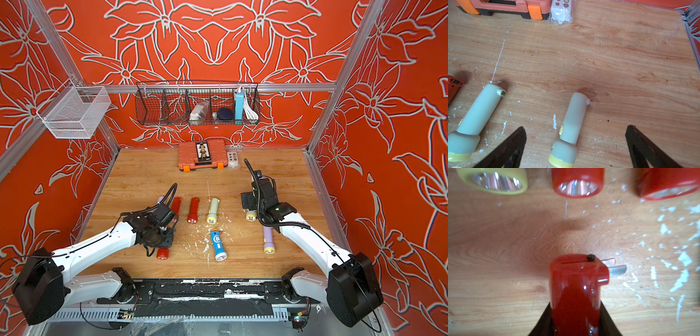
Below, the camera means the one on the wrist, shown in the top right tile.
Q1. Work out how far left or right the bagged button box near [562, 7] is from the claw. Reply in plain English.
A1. Measured sideways from the fingers, the position of the bagged button box near [562, 7] is 4.4 cm left.

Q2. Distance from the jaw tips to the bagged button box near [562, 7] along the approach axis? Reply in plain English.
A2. Projected onto the approach axis, the distance from the fingertips to the bagged button box near [562, 7] comes to 29.2 cm.

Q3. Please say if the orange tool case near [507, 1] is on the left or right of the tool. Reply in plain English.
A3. In this image, the orange tool case near [507, 1] sits on the gripper's left.

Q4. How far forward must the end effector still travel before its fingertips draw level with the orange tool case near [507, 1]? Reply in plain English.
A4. Ignoring sideways offset, the orange tool case near [507, 1] is ahead of the fingertips along the gripper's pointing direction by 29.4 cm.

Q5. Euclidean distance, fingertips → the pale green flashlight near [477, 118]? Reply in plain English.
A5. The separation between the fingertips and the pale green flashlight near [477, 118] measures 21.1 cm.

